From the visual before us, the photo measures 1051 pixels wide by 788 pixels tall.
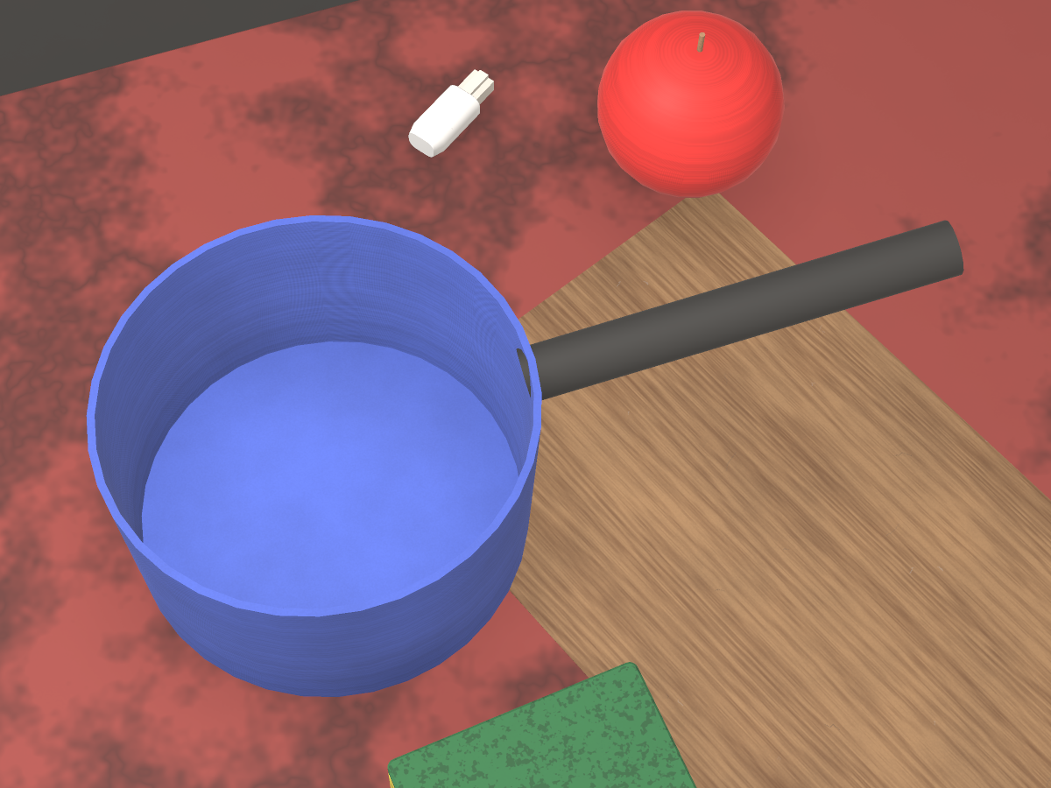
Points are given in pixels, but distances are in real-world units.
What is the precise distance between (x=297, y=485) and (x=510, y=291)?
0.440 feet

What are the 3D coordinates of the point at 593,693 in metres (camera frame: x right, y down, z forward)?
(0.026, 0.115, 0.691)

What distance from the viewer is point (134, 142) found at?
0.844 m

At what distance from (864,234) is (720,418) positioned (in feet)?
0.396

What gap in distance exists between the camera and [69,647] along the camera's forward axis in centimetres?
72.5

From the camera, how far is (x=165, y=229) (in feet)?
2.694

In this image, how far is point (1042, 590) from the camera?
0.747 meters

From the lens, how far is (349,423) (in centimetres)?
77.2

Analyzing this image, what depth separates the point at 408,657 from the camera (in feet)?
2.286

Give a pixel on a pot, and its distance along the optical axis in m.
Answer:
[374, 432], 0.770 m

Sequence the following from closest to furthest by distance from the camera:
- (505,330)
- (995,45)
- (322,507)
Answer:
(505,330)
(322,507)
(995,45)

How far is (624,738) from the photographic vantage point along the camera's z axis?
0.683 metres

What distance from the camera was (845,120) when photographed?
0.860m

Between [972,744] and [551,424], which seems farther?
[551,424]

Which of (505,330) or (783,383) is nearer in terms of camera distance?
(505,330)

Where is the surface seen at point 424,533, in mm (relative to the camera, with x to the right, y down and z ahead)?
(-42, 58, 748)

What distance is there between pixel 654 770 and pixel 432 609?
10.5 centimetres

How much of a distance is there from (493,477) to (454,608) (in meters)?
0.094
